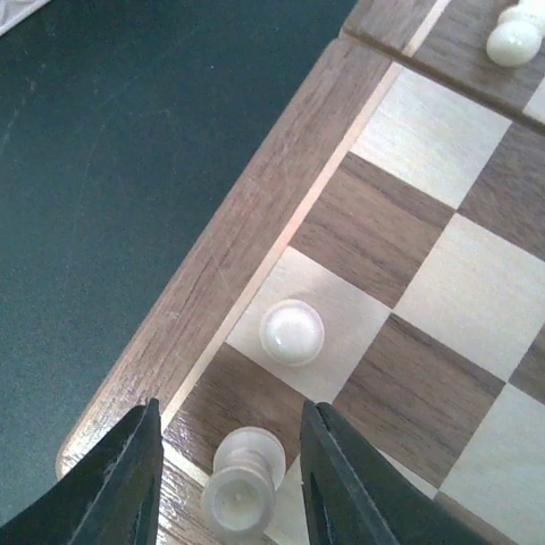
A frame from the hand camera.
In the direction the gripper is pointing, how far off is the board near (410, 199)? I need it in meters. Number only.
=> 0.039
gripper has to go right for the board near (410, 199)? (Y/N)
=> Y.
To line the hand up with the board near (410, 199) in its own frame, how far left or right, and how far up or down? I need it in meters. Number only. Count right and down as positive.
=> [0.045, -0.040]
